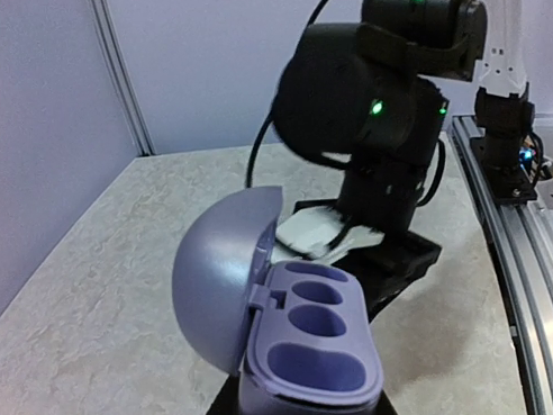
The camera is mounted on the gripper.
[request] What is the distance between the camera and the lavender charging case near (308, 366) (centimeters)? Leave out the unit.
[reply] 7.0
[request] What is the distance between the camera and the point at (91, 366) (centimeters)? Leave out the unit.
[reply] 39.8
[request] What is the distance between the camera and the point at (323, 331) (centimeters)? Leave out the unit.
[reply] 8.5
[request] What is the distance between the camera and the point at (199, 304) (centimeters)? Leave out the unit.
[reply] 7.7
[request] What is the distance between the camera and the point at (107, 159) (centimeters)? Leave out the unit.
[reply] 81.3
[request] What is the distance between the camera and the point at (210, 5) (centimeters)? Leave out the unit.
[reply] 70.2
